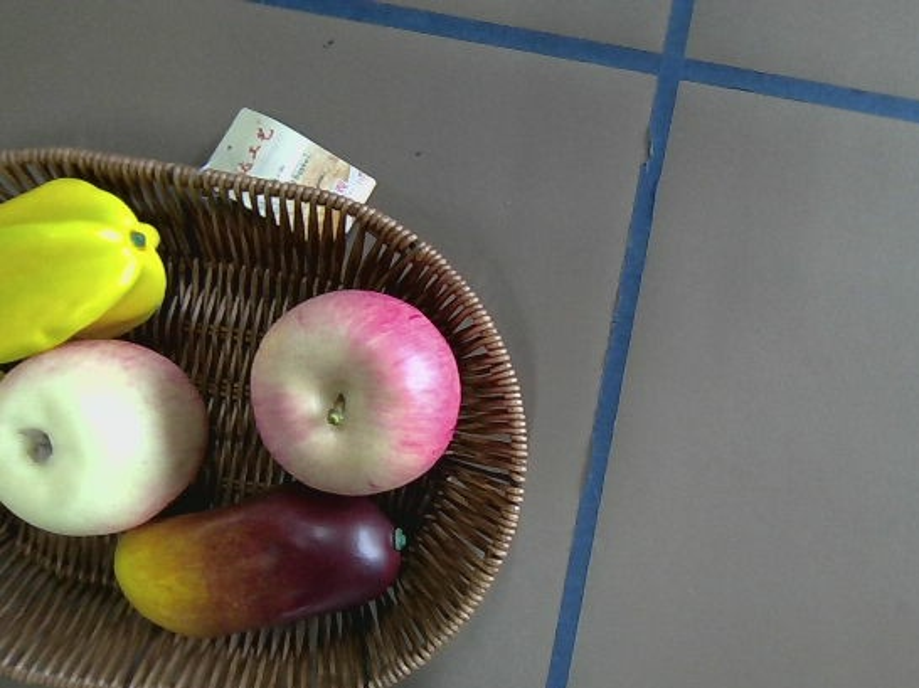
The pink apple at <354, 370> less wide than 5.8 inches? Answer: yes
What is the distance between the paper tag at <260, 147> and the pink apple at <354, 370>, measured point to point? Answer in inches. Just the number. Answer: 5.5
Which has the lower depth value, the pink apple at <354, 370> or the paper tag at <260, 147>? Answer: pink apple
